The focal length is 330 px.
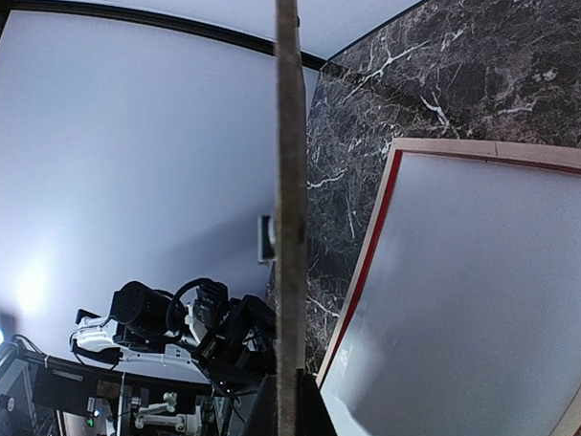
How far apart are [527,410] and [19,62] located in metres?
1.162

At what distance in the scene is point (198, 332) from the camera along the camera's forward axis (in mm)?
353

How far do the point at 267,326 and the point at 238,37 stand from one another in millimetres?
716

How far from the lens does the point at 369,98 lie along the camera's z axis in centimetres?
52.6

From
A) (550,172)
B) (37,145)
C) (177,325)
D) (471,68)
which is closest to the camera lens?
(550,172)

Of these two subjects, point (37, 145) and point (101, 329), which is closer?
point (101, 329)

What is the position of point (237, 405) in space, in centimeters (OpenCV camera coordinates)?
(-15.7, 56.3, 86.5)

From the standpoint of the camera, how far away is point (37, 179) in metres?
0.679

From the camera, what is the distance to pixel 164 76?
2.445 ft

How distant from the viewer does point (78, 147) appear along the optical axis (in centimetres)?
70.5

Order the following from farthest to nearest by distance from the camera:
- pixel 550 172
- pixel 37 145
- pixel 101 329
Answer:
pixel 37 145, pixel 101 329, pixel 550 172

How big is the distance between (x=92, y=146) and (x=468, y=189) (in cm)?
81.5

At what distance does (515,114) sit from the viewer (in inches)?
9.65

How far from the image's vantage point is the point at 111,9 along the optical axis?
64.9 cm

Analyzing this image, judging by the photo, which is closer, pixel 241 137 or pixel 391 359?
pixel 391 359

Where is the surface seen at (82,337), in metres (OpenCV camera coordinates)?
(-0.394, 0.225, 0.508)

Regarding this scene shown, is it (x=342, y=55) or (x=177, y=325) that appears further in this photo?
(x=342, y=55)

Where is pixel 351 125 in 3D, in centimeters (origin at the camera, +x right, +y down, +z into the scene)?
(11.1, -16.7, 57.3)

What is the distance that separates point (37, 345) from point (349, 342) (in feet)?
3.009

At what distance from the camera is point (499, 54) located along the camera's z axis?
0.870 feet

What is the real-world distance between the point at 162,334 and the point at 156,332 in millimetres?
10

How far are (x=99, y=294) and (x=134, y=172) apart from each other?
1.141 ft

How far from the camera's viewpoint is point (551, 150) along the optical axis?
19.0 cm
